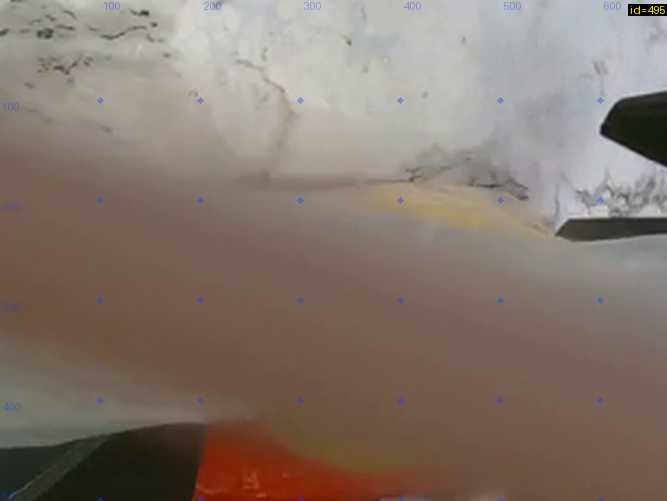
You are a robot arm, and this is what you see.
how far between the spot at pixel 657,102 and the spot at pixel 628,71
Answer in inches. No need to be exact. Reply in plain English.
The spot at pixel 657,102 and the spot at pixel 628,71 are 5 inches apart.
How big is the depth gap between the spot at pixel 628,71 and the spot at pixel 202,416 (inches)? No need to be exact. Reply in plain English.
Relative to the spot at pixel 202,416, the spot at pixel 628,71 is further back by 8 inches.
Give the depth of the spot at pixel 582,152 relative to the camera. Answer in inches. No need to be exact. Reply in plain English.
In camera coordinates, the spot at pixel 582,152 has a depth of 13 inches.
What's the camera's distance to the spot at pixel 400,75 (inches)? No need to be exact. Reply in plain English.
The camera is separated from the spot at pixel 400,75 by 9 inches.
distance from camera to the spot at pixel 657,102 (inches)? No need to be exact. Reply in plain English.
The distance between the lens and the spot at pixel 657,102 is 10 inches.
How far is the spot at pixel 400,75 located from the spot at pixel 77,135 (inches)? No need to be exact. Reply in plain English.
The 3D distance between the spot at pixel 400,75 and the spot at pixel 77,135 comes to 4 inches.
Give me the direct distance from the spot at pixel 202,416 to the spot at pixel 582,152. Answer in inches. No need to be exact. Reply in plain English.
Measured in 3D, the distance from the spot at pixel 202,416 to the spot at pixel 582,152 is 9 inches.
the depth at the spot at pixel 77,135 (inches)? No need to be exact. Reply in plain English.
Relative to the camera, the spot at pixel 77,135 sits at a depth of 7 inches.
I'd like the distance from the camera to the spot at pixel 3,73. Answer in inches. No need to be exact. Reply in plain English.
The z-distance from the camera to the spot at pixel 3,73 is 6 inches.
